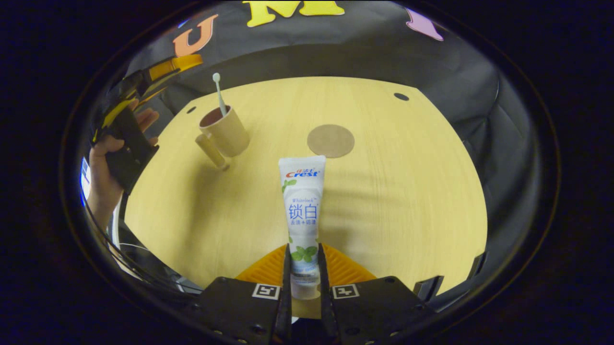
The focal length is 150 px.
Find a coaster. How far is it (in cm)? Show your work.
Position in the image: (329, 138)
Edges: (307, 141), (354, 141)
Size in pixels = 354 − 307 = 47 px
Actual size ≈ 9.4 cm
Distance = focal length × actual size / size in pixels = 150 × 9.4 / 47 = 30.0 cm
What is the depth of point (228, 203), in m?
0.236
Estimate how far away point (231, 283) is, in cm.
6.0
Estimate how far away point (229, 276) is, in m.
0.165
